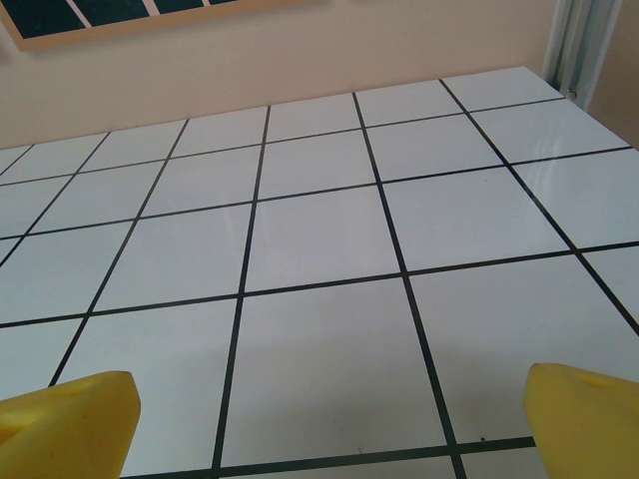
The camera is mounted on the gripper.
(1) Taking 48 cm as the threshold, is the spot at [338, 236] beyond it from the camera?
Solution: no
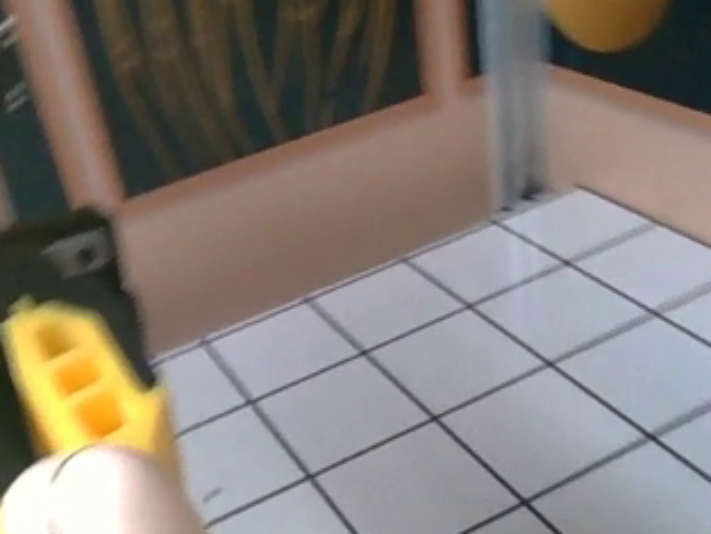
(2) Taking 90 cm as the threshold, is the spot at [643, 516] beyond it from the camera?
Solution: no
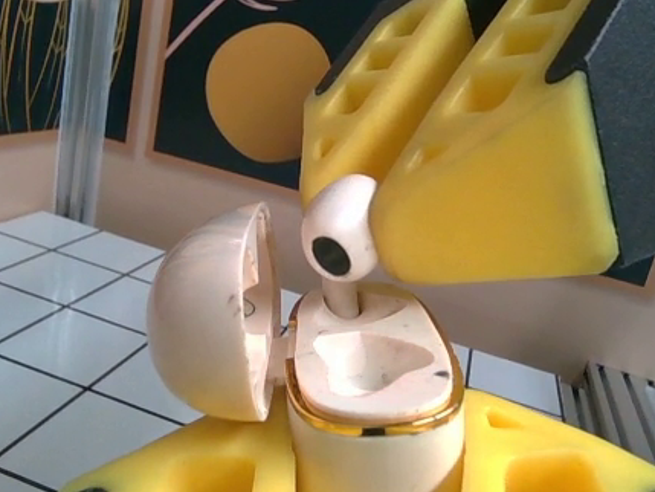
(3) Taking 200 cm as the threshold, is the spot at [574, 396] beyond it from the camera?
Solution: no
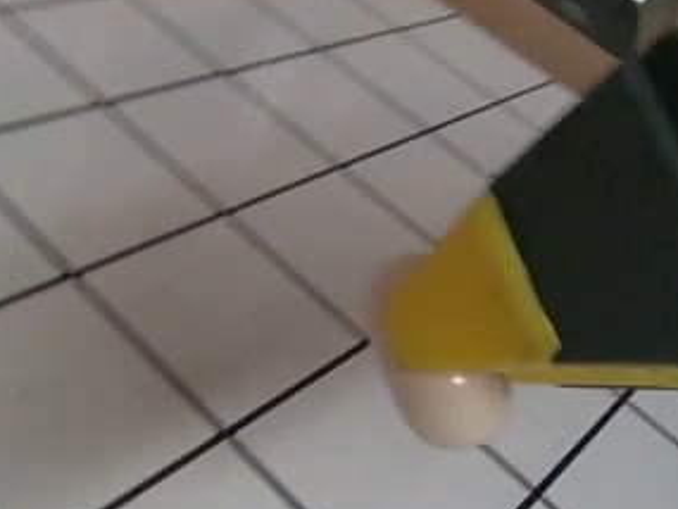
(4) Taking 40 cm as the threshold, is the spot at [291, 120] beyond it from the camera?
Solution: yes
